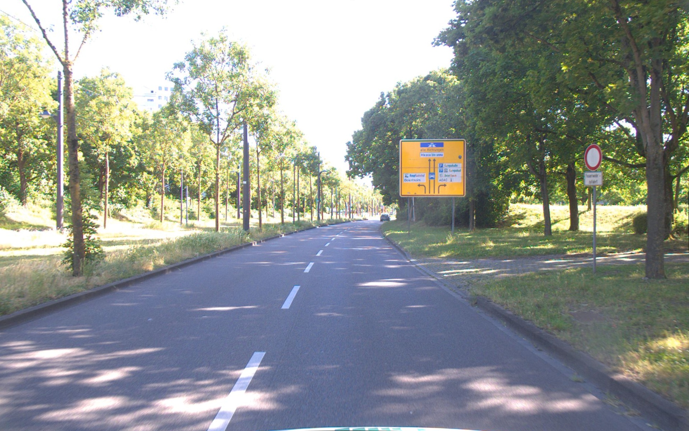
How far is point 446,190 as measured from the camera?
31282 millimetres

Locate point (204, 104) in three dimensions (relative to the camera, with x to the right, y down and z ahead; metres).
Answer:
(-5.98, -4.22, 23.83)

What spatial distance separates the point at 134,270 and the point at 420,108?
1698 inches

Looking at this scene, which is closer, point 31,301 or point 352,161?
point 31,301

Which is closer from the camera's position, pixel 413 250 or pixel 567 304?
pixel 567 304

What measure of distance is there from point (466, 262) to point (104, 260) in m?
10.6

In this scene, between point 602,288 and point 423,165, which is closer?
point 602,288

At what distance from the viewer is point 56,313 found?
8469 millimetres

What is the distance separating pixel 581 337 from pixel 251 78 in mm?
19343

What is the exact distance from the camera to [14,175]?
49.5m

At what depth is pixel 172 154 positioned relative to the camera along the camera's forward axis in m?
44.1

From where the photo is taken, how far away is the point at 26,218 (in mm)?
44263

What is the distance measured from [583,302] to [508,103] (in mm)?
16204

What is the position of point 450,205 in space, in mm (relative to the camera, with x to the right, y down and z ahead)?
(7024, -414, 40355)

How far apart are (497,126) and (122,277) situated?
58.8 ft

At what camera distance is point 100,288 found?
33.6ft

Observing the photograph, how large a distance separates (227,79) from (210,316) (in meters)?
16.4

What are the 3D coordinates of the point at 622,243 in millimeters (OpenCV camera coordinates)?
(10253, 1143, 21835)

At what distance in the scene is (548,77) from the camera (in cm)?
1786

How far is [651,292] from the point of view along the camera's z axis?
975 cm

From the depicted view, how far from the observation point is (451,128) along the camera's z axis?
123 ft

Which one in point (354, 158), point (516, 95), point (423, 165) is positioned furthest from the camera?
point (354, 158)

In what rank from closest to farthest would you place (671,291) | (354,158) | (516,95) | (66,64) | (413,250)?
(671,291)
(66,64)
(413,250)
(516,95)
(354,158)
